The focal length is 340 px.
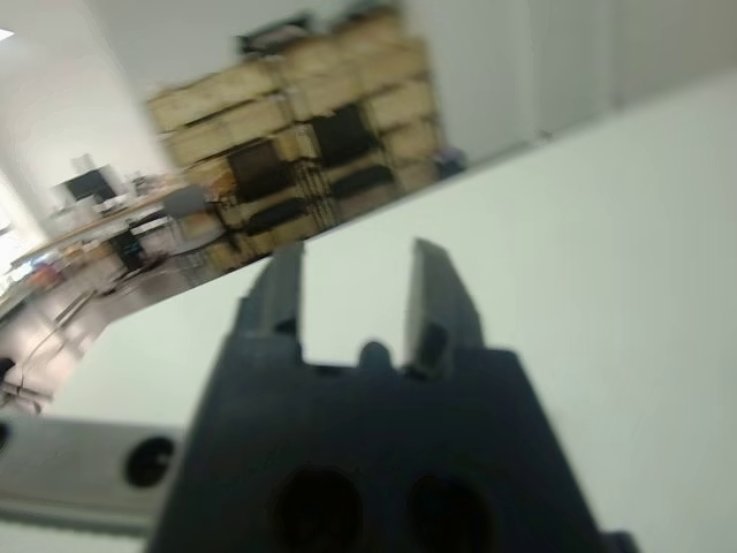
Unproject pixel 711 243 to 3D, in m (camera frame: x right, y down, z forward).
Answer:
(0.317, -0.030, 0.288)

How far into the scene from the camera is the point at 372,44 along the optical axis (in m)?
2.470

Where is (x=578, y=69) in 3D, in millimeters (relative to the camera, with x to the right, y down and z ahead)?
(1572, -1423, 2289)

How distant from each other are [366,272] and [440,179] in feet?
7.969

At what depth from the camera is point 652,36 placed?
1.911m

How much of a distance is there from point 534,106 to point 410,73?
0.921 metres

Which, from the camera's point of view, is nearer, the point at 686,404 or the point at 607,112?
the point at 686,404

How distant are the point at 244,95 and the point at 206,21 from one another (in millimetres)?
554

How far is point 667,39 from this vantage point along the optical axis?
182.5cm

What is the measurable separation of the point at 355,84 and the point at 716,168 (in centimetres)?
247.0

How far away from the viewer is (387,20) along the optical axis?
95.42 inches

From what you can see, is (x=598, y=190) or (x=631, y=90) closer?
(x=598, y=190)

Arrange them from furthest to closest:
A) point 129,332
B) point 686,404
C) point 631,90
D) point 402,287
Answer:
point 631,90 > point 129,332 > point 402,287 > point 686,404

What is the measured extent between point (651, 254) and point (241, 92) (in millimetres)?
2789

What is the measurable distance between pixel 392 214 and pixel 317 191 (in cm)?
195.7

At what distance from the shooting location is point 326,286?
467 millimetres

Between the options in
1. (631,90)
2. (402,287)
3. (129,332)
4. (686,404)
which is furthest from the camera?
(631,90)

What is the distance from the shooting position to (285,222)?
2325 millimetres

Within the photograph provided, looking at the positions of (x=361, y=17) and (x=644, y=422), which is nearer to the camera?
(x=644, y=422)

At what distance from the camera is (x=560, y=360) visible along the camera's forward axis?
249 mm

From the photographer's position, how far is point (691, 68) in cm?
175.1

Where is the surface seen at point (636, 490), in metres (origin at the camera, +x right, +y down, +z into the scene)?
(0.148, 0.109, 0.169)

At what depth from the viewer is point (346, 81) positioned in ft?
8.050
